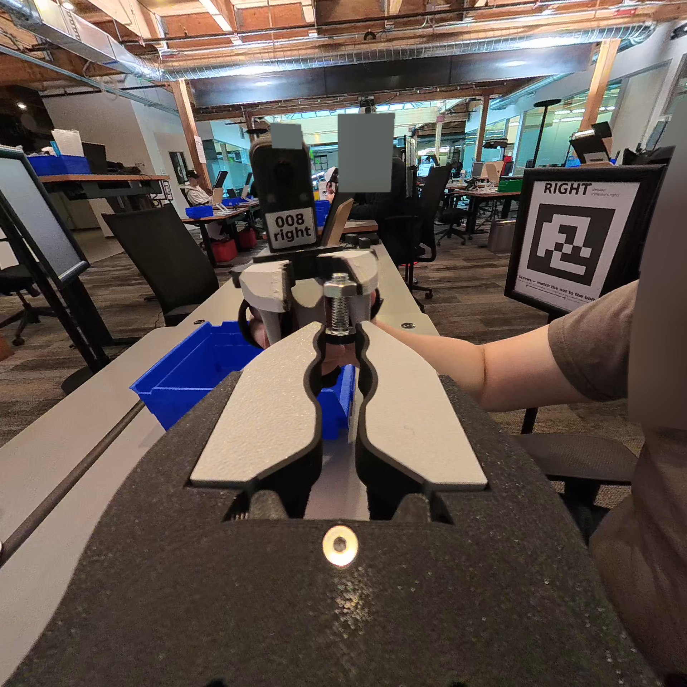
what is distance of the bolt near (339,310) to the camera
124 mm
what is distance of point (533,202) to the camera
653 mm
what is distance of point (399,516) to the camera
57 mm
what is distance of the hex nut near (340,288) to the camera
118 mm
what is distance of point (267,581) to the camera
45 mm
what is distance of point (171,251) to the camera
1361 mm
